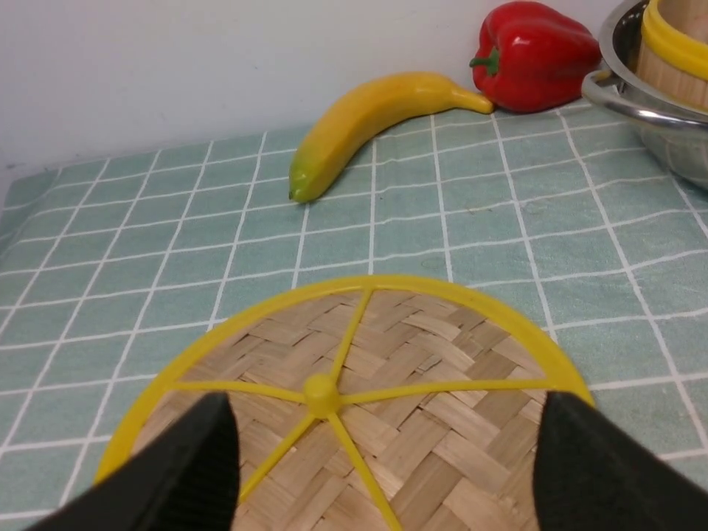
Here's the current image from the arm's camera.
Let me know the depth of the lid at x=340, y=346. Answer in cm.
30.7 cm
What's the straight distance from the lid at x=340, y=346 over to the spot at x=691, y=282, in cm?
16.4 cm
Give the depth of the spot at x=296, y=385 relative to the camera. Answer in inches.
11.6 in
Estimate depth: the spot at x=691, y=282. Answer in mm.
304 mm
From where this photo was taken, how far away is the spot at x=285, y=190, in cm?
44.8 cm
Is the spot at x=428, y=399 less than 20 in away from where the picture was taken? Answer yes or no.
Yes
